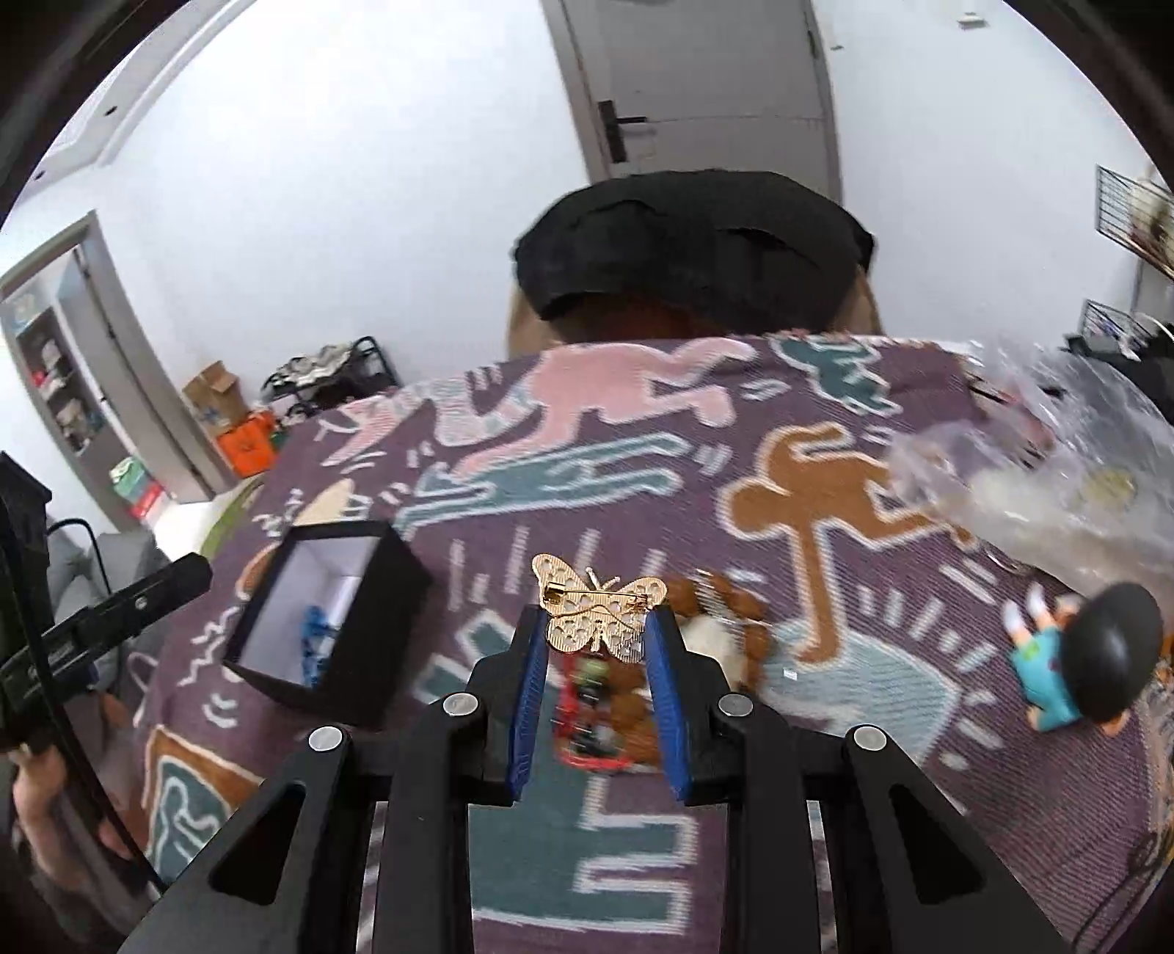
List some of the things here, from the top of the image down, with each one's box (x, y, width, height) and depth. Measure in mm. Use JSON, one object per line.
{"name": "black open box", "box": [223, 521, 208, 207], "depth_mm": 229}
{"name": "blue item", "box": [301, 605, 37, 83], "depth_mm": 268}

